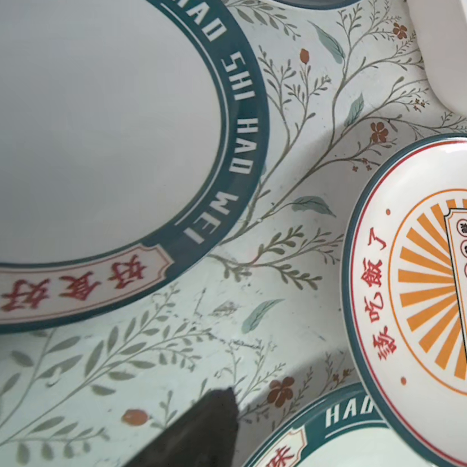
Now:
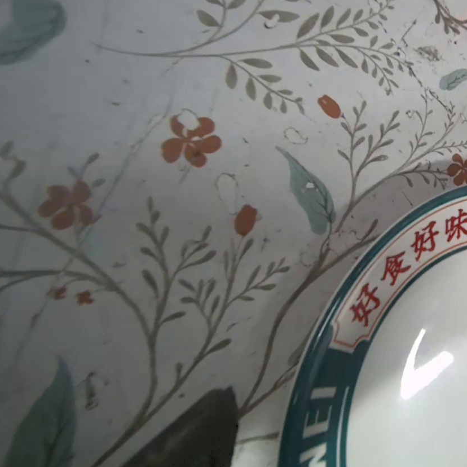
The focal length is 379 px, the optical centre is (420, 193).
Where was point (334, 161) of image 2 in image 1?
hidden
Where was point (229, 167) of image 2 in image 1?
out of view
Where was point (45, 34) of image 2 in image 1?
out of view
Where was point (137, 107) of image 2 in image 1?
out of view
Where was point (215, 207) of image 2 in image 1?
out of view
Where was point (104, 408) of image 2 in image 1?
out of view
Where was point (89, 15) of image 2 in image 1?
out of view
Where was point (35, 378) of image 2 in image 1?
out of view
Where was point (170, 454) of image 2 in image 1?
on the gripper
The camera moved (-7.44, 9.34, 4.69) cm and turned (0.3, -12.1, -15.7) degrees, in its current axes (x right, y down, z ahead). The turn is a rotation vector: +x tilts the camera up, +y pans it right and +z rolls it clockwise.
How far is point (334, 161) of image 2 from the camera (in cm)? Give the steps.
Match in image 1: hidden, so can't triangulate
Depth ≈ 14.5 cm
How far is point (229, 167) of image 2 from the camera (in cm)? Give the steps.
Match in image 1: out of view, so can't triangulate
Depth ≈ 12.7 cm
